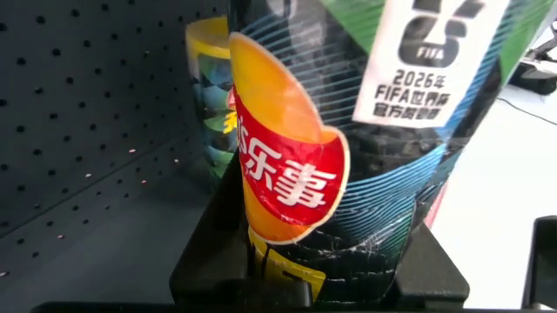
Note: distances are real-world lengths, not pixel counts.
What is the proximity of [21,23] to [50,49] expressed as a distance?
0.02 metres

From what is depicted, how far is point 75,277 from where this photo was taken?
0.953 feet

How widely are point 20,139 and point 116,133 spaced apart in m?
0.08

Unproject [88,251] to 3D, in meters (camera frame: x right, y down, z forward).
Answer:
(-0.210, 0.100, 0.310)

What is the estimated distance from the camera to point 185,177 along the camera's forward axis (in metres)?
0.40

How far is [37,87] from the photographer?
229mm

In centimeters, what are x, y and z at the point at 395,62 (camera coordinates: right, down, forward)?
(1.7, -1.5, 4.2)

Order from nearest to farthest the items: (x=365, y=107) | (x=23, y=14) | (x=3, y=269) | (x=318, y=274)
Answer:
(x=365, y=107), (x=318, y=274), (x=23, y=14), (x=3, y=269)

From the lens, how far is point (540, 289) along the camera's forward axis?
403 mm

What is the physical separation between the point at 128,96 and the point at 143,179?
4.40 inches

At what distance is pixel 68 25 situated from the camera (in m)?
0.23

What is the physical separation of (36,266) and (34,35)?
225mm

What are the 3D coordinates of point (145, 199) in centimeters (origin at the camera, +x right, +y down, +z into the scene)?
(-17.2, 4.9, 36.5)

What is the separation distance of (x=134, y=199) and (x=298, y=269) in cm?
34.7

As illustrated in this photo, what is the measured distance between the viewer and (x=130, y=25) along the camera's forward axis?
26.8cm

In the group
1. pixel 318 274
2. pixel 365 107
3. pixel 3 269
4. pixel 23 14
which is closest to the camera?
pixel 365 107

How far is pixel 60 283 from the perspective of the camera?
0.29 metres

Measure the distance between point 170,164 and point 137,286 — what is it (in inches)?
6.28

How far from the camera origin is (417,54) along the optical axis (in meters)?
0.04

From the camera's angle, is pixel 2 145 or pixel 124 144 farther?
pixel 124 144

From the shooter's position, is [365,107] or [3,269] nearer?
[365,107]

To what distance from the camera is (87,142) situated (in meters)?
0.28

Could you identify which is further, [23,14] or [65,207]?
[65,207]
